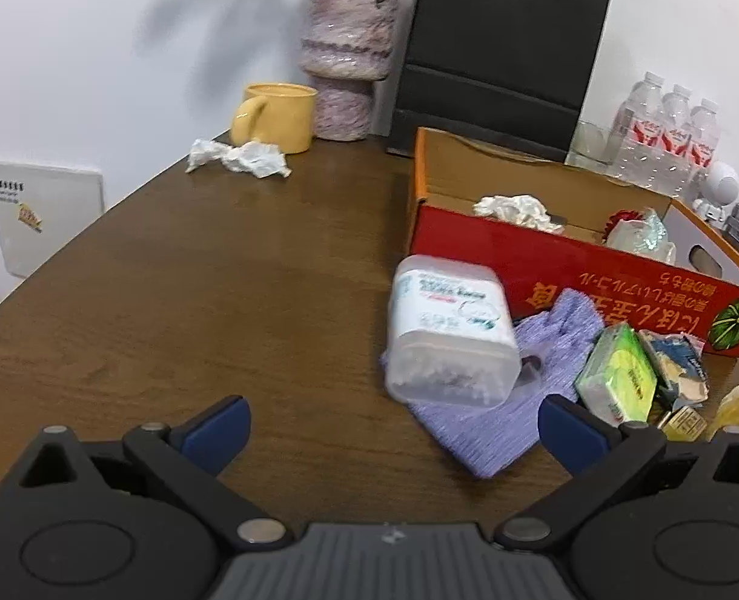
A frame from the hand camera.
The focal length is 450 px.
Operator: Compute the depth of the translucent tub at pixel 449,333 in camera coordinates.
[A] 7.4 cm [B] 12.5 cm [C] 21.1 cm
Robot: C
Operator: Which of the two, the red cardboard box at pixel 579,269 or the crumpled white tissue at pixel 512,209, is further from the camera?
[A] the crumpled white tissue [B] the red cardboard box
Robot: A
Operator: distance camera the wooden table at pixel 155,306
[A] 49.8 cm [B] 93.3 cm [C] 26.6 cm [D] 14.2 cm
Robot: C
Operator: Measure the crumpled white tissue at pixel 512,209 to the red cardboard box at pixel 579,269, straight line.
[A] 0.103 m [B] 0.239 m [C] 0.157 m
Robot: C
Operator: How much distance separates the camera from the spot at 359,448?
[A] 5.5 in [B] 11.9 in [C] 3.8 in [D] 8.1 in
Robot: D
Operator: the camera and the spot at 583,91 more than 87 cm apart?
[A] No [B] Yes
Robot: A
